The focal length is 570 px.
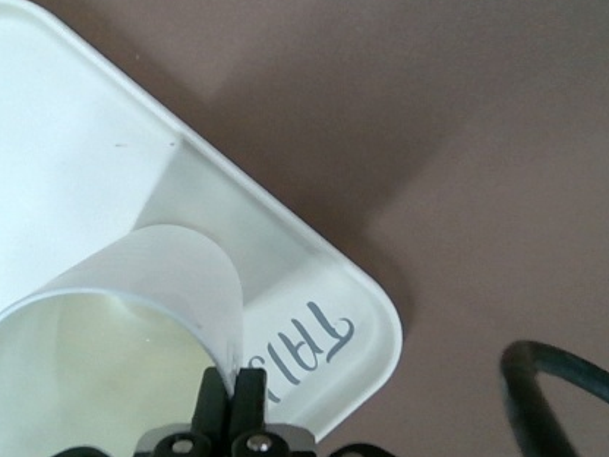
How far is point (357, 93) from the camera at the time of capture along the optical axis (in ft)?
0.683

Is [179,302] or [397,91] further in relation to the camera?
[397,91]

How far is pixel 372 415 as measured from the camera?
0.848 ft

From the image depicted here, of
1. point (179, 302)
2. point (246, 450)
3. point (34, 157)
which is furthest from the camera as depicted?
point (34, 157)

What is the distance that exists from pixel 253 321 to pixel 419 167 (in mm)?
93

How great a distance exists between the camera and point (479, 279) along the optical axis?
233 millimetres

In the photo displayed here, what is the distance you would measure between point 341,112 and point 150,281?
10.0cm

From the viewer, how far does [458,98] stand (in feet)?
0.682

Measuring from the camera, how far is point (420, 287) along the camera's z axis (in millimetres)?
235

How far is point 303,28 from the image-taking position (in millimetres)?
200

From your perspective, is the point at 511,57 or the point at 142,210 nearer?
the point at 511,57

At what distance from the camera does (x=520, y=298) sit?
0.773 ft

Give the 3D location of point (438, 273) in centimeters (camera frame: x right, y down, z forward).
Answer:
(5.4, 1.8, 23.3)

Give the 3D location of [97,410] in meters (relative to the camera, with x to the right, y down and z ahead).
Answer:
(-0.069, 0.061, 0.189)

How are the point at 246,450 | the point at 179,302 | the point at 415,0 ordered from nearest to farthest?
1. the point at 246,450
2. the point at 179,302
3. the point at 415,0

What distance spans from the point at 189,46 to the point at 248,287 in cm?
9.9

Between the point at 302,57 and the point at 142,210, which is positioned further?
the point at 142,210

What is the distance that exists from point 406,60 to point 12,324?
0.155 metres

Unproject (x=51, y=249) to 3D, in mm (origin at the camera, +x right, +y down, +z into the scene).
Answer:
(-106, 9, 233)

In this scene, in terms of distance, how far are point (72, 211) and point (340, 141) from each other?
112 millimetres

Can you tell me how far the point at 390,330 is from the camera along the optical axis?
0.763 feet

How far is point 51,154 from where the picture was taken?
0.217 m

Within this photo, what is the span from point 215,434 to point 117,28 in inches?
5.87
